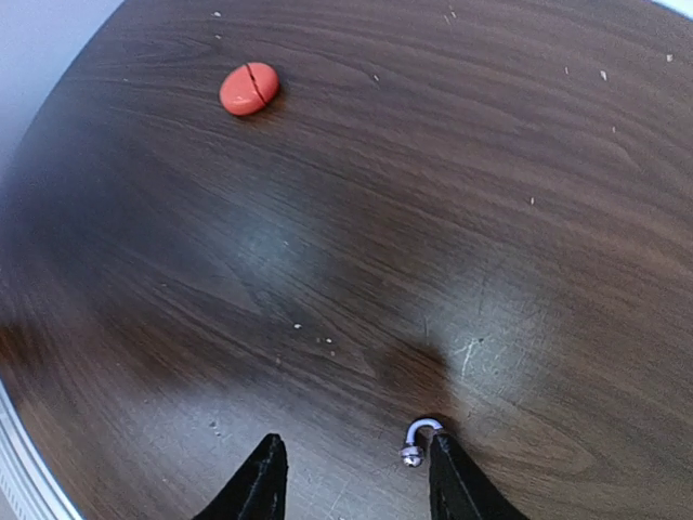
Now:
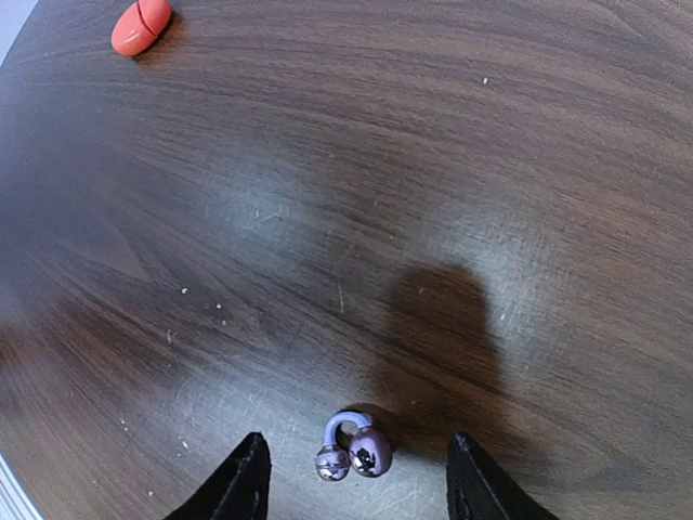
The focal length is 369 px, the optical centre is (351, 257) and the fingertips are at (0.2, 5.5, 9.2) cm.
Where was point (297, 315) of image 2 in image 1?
[393, 351]
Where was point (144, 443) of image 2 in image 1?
[237, 446]
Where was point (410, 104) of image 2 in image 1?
[481, 212]
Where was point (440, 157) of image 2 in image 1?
[498, 253]
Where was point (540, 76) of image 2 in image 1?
[569, 200]
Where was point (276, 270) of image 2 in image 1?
[380, 319]
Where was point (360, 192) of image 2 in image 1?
[444, 271]
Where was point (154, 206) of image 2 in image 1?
[270, 255]
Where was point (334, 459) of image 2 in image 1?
[414, 452]
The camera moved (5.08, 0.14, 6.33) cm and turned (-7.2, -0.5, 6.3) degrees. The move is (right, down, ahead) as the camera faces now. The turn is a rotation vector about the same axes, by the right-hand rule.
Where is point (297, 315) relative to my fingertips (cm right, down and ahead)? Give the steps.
Same point in image 1: (393, 351)
Lens distortion: small
Without the rotation = (393, 351) rotated by (7.2, 0.5, -6.3) degrees = (403, 298)
Parallax in x = 403 - 297 = 106 px
Pixels from centre = 403 - 351 = 52 px
Depth = (focal length * move right - pixels from centre * move ahead) / parallax = (369 * 5.08 - 52 * 6.33) / 106 = (1874.52 - 329.16) / 106 = 1545.36 / 106 = 14.6 cm
Right of the camera = (x - centre x) * depth / focal length = (297 - 351) * 14.6 / 369 = -2.1 cm
Down from the camera = (y - centre y) * depth / focal length = (315 - 257) * 14.6 / 369 = 2.3 cm
From the fingertips = (right, down, depth) - fingertips = (-2.1, 2.3, 14.6) - (0.2, 5.5, 9.2) = (-2.3, -3.2, 5.4) cm
Would the fingertips close on that exact spot? no
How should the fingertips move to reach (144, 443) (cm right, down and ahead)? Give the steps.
Same point in image 1: (237, 446)
Lens distortion: too large to triangulate
Estimated depth ~ 15.8 cm
Right of the camera ~ -11.1 cm
Down from the camera ~ 9.9 cm
From the fingertips = (right, down, depth) - fingertips = (-11.1, 9.9, 15.8) - (0.2, 5.5, 9.2) = (-11.3, 4.4, 6.6) cm
Would the fingertips close on that exact spot? no
